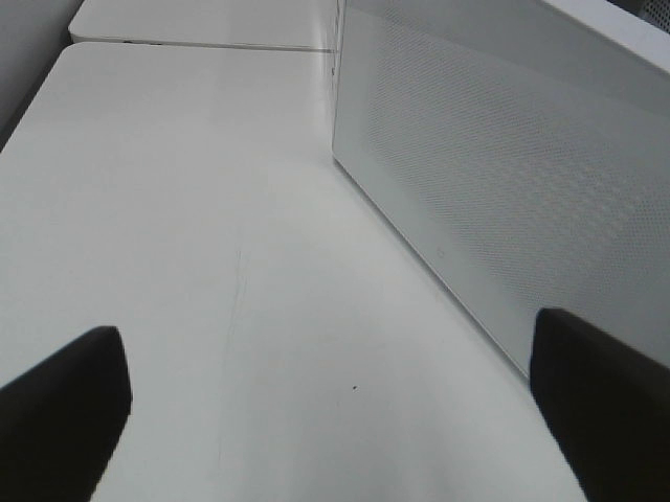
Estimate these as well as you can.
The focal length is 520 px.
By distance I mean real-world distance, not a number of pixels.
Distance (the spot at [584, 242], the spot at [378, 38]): 22 centimetres
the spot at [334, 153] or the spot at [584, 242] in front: The spot at [584, 242]
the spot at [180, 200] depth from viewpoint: 50 centimetres
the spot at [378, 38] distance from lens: 41 centimetres
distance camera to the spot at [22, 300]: 41 centimetres
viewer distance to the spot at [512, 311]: 38 centimetres
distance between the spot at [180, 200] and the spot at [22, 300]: 16 centimetres
